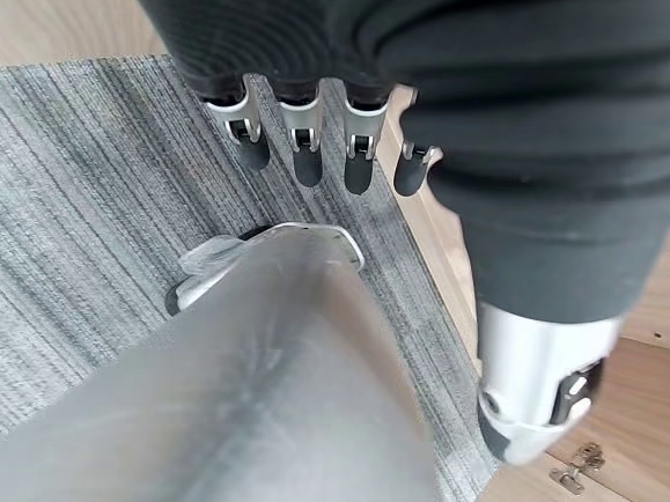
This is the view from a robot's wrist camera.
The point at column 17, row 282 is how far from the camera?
39.4 cm or so.

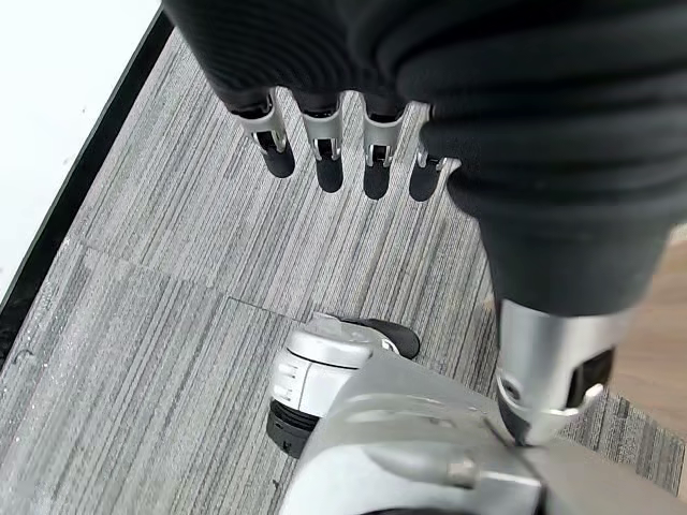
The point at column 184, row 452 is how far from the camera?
55.6 cm or so.

